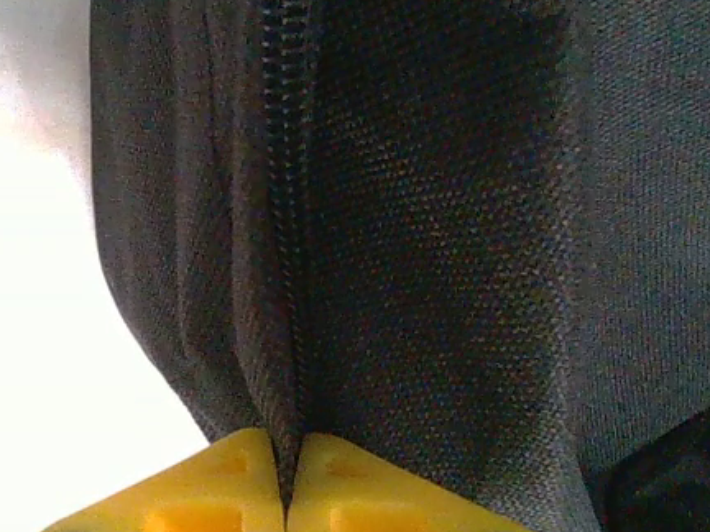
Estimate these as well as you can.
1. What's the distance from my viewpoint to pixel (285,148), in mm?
~77 mm
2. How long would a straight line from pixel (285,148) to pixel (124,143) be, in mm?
~78 mm
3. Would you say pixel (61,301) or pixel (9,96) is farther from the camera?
Pixel (61,301)
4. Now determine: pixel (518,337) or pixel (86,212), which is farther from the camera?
Pixel (86,212)
